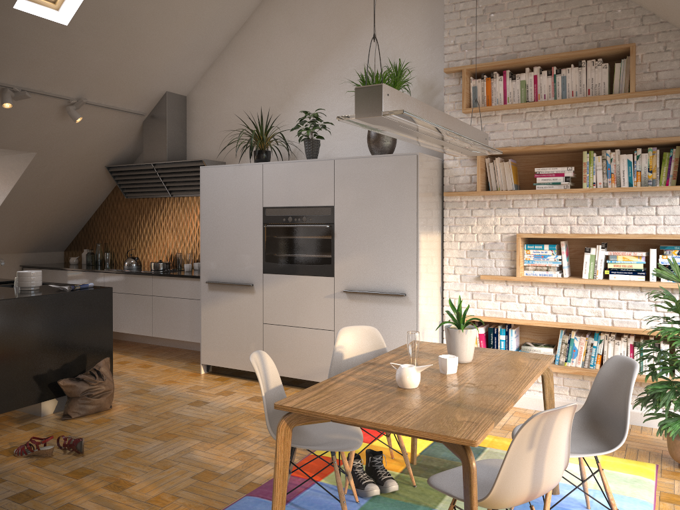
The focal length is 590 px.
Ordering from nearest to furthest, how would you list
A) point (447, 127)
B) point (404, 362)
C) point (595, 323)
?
point (447, 127), point (404, 362), point (595, 323)

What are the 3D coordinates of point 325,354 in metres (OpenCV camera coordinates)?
(-0.13, 1.06, 4.98)

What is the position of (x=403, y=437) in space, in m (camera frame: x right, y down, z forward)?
(0.43, 1.39, 3.94)

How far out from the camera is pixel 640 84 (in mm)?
4229

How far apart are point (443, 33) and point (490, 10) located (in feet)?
1.35

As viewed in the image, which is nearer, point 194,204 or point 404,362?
point 404,362

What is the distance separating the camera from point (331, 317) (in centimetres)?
494

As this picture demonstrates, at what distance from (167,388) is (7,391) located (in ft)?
4.36

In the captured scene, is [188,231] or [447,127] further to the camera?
[188,231]

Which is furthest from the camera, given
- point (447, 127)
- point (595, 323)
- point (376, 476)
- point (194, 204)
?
point (194, 204)

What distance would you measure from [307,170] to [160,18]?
219 centimetres

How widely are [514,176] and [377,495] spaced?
2.78 metres

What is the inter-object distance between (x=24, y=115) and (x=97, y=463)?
11.9ft

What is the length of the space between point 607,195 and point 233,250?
126 inches

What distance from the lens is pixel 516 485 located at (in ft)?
6.64

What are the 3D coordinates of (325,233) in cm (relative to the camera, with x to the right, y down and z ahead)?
(-13, 3, 497)

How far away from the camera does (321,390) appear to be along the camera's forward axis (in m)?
2.44

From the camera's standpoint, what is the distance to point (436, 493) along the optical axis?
123 inches

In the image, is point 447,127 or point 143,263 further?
point 143,263

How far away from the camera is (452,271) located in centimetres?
493

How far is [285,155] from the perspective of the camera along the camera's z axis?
611 cm

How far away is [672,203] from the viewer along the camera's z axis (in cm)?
414

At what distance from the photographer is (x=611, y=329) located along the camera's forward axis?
4.27 metres
